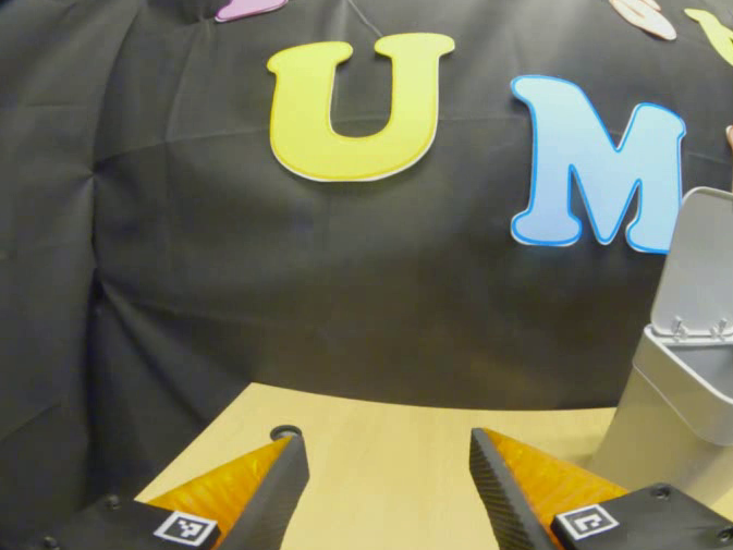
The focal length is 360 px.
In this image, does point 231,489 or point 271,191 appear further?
point 271,191

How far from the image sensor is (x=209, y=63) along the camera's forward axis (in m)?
0.581

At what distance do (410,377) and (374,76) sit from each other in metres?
0.625

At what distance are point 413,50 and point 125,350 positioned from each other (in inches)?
40.31

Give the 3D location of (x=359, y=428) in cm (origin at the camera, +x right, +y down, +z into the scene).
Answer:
(-1.5, 32.2, 59.0)

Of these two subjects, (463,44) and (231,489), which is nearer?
(231,489)

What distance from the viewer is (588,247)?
49.8 cm

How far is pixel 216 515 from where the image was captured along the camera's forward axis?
2.84 inches

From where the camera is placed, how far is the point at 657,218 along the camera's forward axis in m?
0.451

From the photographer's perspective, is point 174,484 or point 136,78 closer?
point 174,484

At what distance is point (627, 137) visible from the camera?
1.443ft

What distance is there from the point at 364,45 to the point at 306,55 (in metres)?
0.111

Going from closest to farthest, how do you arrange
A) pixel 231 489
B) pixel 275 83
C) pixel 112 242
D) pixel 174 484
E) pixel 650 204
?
pixel 231 489 → pixel 174 484 → pixel 650 204 → pixel 275 83 → pixel 112 242

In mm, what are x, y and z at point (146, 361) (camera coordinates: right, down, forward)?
(-569, 242, 745)

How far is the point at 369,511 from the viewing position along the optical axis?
0.377 m

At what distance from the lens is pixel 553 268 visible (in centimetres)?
51.6

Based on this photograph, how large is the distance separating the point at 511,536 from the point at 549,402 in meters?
0.617

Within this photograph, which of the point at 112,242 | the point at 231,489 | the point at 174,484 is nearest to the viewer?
the point at 231,489

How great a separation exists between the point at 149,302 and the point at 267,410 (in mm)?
394

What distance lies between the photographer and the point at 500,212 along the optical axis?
20.58 inches

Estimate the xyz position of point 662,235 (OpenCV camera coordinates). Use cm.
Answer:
(52.4, -8.7, 45.3)

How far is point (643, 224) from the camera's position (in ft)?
1.512

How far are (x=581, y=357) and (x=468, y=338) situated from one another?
0.224 metres
